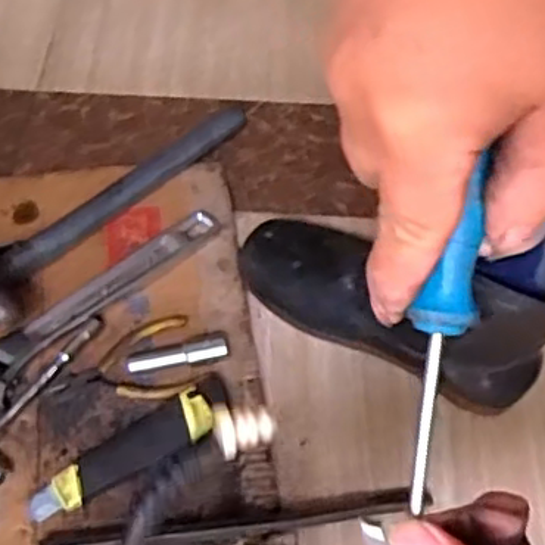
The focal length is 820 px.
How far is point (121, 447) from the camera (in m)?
0.586
